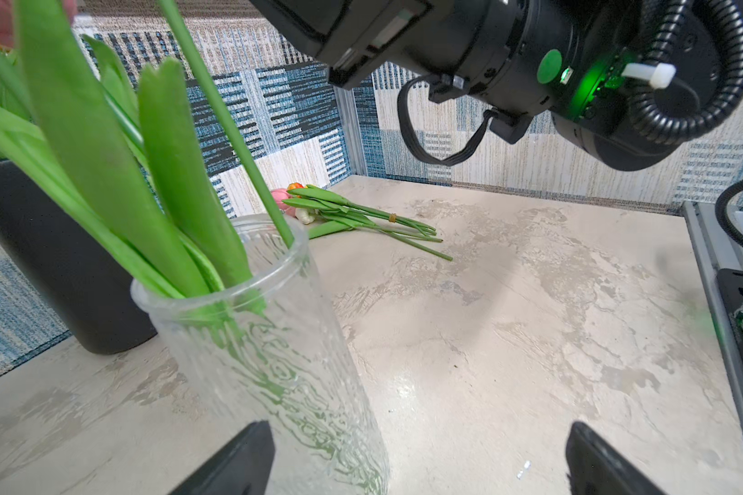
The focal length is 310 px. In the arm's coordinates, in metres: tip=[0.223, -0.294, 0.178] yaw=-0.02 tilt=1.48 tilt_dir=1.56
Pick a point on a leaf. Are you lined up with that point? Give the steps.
Leaf: at (185, 192)
Spot straight below the gripper: below the picture
Gap right in the picture: about -0.070 m
Gap up in the picture: about 0.049 m
Picture right, in the arm's axes = (cos(yaw), sin(yaw)) = (cos(-0.02), sin(-0.02)) = (1.000, -0.020)
Picture up, in the arm's axes = (-sin(yaw), cos(yaw)) = (0.020, 1.000)
Move = gap right * picture right + gap up * picture up = -0.070 * (1.000, -0.020) + 0.049 * (0.020, 1.000) = (-0.069, 0.050) m
Target = tip + move = (0.223, -0.294) + (-0.069, 0.050) = (0.154, -0.244) m
Distance to move = sqrt((-0.069)^2 + 0.050^2) = 0.085 m
Lined up (within 0.02 m)? 0.085 >= 0.02, so no
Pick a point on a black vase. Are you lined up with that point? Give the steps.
Black vase: at (79, 279)
Spot straight below the gripper: below the picture
Gap right in the picture: about -0.363 m
Gap up in the picture: about 0.218 m
Picture right, in the arm's axes = (cos(yaw), sin(yaw)) = (cos(-0.02), sin(-0.02)) = (1.000, -0.020)
Picture up, in the arm's axes = (-sin(yaw), cos(yaw)) = (0.020, 1.000)
Move = gap right * picture right + gap up * picture up = -0.363 * (1.000, -0.020) + 0.218 * (0.020, 1.000) = (-0.359, 0.225) m
Target = tip + move = (0.223, -0.294) + (-0.359, 0.225) = (-0.136, -0.069) m
Distance to move = sqrt((-0.359)^2 + 0.225^2) = 0.424 m
Lined up (within 0.02 m)? 0.424 >= 0.02, so no
